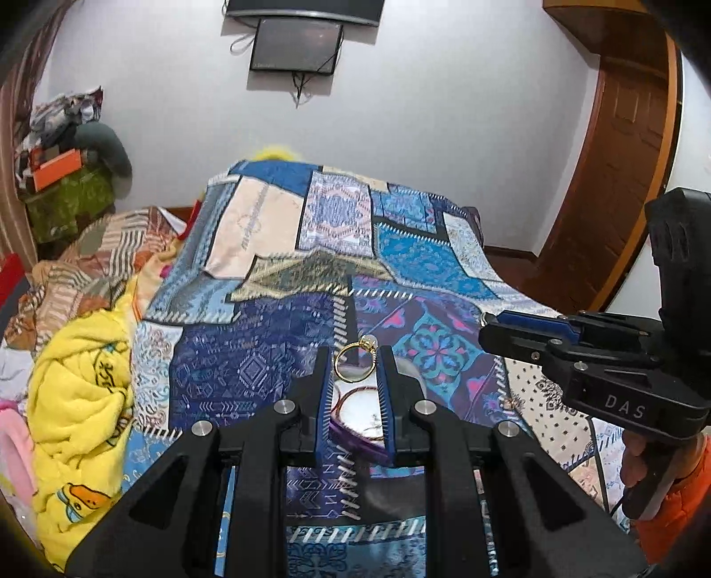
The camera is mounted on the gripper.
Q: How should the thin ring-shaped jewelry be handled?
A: Grip gently to avoid bending it.
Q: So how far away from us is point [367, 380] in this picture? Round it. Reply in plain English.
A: Maybe 24 cm.
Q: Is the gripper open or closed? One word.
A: Closed
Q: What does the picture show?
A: A gripper holds a ring-shaped piece of jewelry above a round container on a bed with a patchwork cover, while a hand holds another device at the right.
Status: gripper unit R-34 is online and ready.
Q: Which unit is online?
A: The unit online is R-34.
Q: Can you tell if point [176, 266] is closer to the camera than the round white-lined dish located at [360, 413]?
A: nope
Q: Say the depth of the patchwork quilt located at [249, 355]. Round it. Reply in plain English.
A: The camera is 25 cm from the patchwork quilt located at [249, 355].
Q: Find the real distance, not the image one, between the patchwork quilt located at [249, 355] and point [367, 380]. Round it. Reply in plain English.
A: 12 cm or so.
